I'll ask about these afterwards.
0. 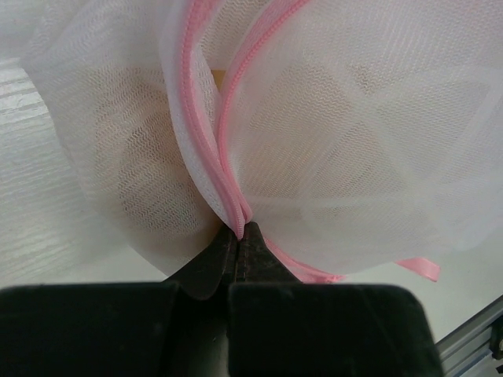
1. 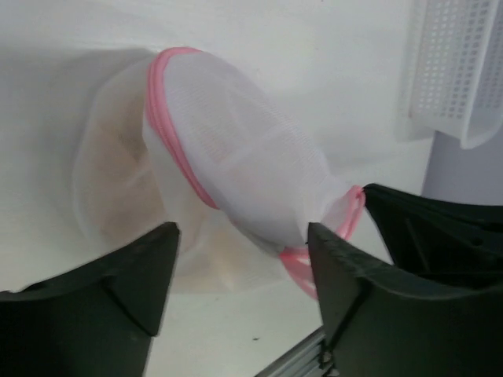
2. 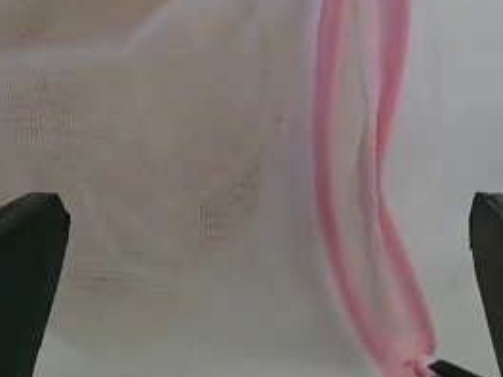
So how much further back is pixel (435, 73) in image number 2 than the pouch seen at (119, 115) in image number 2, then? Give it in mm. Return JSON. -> {"estimate_mm": 166}
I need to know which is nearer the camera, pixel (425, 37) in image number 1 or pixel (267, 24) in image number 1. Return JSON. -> {"estimate": "pixel (267, 24) in image number 1"}
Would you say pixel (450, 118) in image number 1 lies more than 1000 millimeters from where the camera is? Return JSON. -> {"estimate": false}
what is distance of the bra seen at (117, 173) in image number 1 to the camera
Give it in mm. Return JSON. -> {"estimate_mm": 241}
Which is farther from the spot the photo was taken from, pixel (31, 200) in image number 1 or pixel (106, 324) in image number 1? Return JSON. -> {"estimate": "pixel (31, 200) in image number 1"}
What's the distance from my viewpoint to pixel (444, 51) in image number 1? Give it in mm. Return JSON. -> {"estimate_mm": 492}
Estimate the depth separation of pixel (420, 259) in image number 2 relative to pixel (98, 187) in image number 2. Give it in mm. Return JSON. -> {"estimate_mm": 196}
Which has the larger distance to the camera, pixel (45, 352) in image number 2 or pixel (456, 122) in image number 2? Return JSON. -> {"estimate": "pixel (456, 122) in image number 2"}
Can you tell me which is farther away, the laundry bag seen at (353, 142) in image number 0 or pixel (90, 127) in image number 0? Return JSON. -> {"estimate": "laundry bag seen at (353, 142) in image number 0"}
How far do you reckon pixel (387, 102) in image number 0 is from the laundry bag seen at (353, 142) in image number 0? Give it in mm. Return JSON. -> {"estimate_mm": 22}
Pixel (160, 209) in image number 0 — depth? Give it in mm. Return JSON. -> {"estimate_mm": 129}
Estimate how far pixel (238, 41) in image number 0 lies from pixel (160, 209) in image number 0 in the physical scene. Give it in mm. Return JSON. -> {"estimate_mm": 74}
